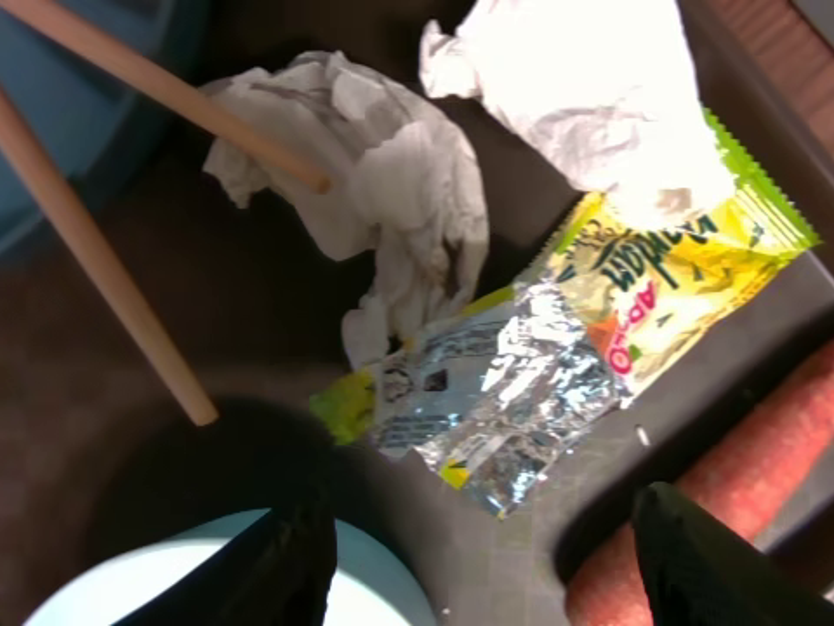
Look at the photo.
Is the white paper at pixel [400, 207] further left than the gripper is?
Yep.
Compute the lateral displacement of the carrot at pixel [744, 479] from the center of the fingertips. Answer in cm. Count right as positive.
7.3
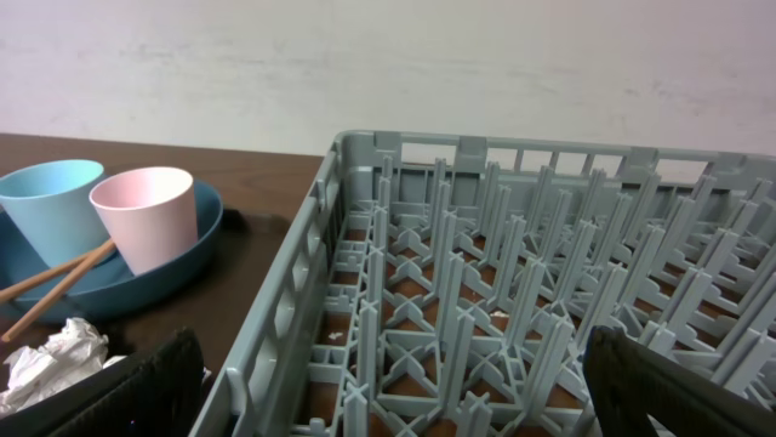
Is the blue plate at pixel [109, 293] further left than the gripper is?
Yep.
